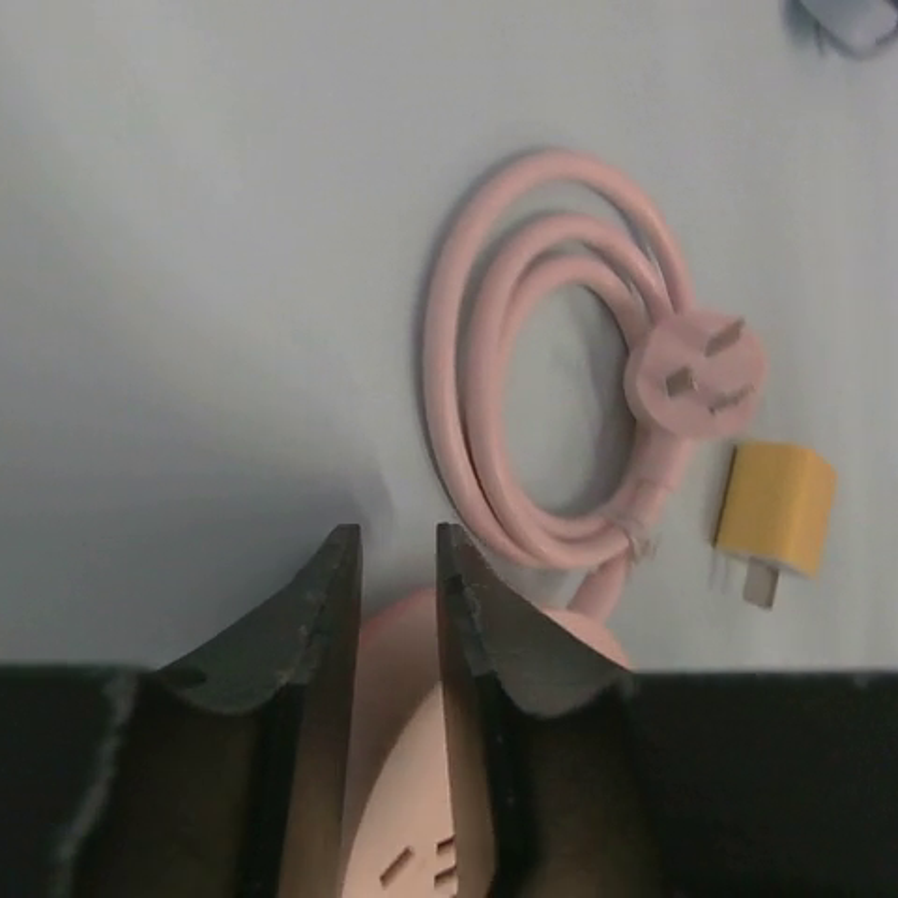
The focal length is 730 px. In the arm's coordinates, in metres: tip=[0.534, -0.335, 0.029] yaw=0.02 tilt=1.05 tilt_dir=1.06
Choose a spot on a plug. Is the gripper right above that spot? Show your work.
Plug: at (781, 487)
Where the gripper would land: (366, 536)
Offset right in the image ≈ 0.172 m
Offset up in the image ≈ 0.002 m
Image right, in the arm's axes = (cos(yaw), sin(yaw)) = (cos(0.02), sin(0.02)) = (1.000, 0.020)
Image up, in the arm's axes = (-sin(yaw), cos(yaw)) = (-0.020, 1.000)
Move = offset right × image right + offset up × image up = 0.172 × (1.000, 0.020) + 0.002 × (-0.020, 1.000) = (0.172, 0.005) m
Target = tip + move = (0.534, -0.335) + (0.172, 0.005) = (0.706, -0.330) m
Distance to move = √(0.172² + 0.005²) = 0.172 m
Lined up (within 0.02 m)? 0.172 ≥ 0.02, so no
